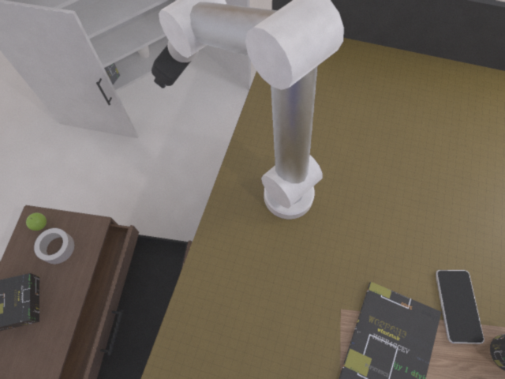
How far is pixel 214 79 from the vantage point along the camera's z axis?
2.153 meters

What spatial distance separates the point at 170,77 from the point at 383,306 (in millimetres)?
686

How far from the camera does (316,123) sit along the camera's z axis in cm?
104.8

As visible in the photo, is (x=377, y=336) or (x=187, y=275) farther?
(x=187, y=275)

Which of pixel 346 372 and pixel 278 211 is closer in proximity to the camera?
pixel 346 372

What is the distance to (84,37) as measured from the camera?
1380 millimetres

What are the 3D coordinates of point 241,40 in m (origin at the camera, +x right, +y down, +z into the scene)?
(-0.017, -0.225, 0.577)

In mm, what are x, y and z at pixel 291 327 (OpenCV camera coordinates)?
(85, 298, 828)

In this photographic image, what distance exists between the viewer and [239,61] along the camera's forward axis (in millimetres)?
1985

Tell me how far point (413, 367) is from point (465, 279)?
23.5cm

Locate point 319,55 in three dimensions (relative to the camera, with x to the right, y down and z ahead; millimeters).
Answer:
(90, -181, 518)

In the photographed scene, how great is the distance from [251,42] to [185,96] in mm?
1648

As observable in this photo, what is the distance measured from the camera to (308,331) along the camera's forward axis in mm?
824

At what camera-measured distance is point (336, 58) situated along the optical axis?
1.145m

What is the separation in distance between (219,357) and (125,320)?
679 mm

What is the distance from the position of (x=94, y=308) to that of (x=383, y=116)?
3.625 ft

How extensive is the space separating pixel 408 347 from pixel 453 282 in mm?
185

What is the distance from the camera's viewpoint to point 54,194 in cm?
186.1

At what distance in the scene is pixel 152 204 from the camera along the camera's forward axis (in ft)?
6.023

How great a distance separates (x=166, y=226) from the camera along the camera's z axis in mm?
1788
